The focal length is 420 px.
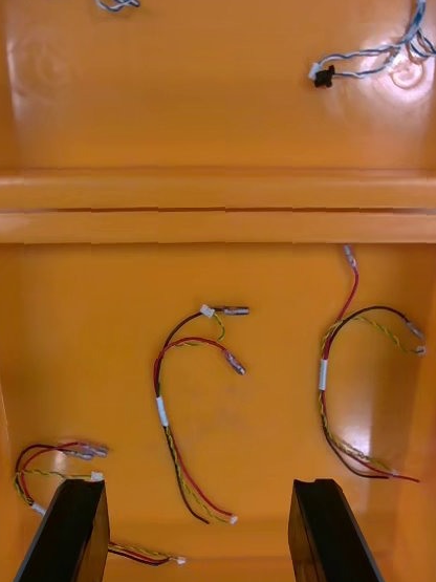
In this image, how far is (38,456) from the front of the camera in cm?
29.9

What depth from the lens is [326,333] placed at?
11.36 inches

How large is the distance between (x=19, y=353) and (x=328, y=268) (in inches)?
8.54

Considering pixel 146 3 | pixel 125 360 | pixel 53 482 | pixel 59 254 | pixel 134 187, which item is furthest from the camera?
pixel 53 482

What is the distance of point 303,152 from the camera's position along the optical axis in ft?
0.84

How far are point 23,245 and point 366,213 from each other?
204 mm

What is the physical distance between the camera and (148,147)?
248 mm

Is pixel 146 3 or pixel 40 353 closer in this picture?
pixel 146 3

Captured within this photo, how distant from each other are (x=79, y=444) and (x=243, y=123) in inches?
9.75

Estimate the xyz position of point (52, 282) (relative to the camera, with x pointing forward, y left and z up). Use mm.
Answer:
(266, 108, 5)

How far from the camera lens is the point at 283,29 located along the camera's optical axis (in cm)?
23.6

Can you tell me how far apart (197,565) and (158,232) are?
284 millimetres

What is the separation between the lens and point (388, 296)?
0.935 ft

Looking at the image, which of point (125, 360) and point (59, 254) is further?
point (125, 360)

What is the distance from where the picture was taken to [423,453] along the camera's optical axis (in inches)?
12.00

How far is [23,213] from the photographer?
192mm

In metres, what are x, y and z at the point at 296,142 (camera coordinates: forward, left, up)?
(0.253, -0.047, 0.091)

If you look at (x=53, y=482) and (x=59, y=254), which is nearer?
(x=59, y=254)

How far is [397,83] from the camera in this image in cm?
24.8

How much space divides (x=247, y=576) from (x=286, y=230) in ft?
0.94

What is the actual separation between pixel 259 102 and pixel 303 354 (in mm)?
167

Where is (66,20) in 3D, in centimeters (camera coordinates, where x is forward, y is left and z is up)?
(22.6, 8.5, 15.2)

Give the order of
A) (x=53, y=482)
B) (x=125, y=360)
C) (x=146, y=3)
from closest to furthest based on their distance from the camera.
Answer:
(x=146, y=3), (x=125, y=360), (x=53, y=482)
